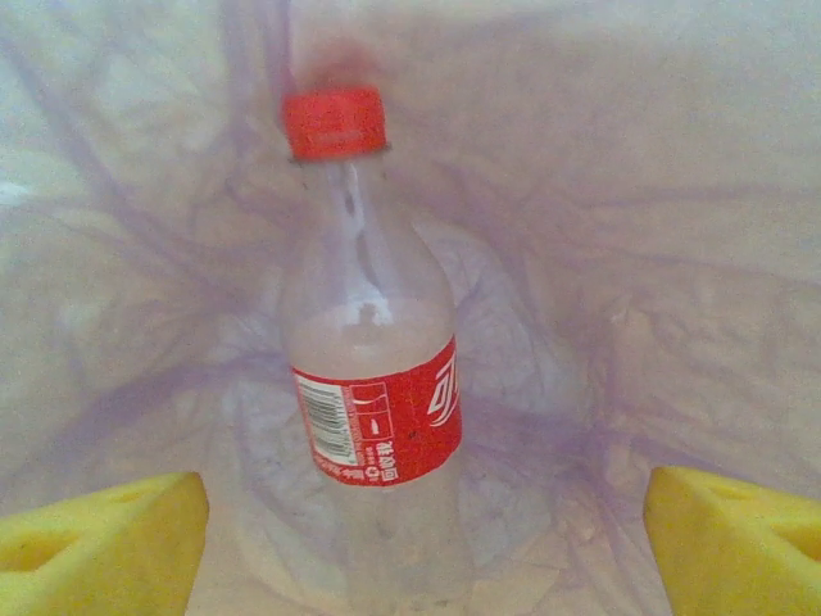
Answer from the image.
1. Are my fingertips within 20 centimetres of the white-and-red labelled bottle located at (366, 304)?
Yes
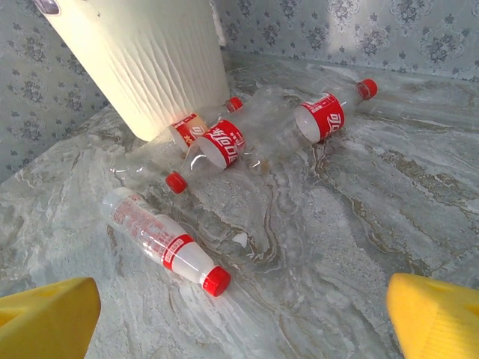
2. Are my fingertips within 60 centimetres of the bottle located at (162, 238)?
Yes
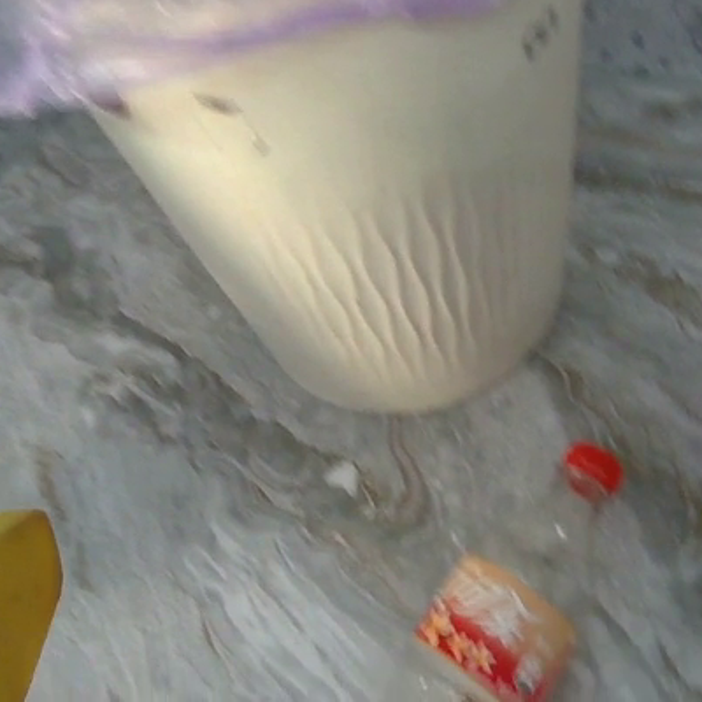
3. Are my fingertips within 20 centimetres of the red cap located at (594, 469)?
No
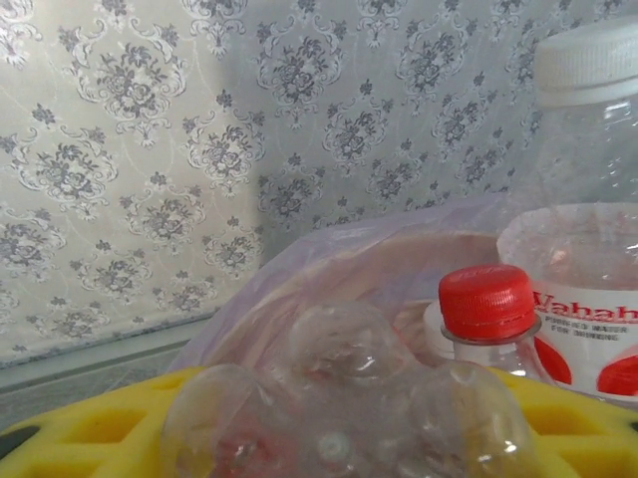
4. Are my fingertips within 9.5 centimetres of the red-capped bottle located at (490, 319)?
Yes
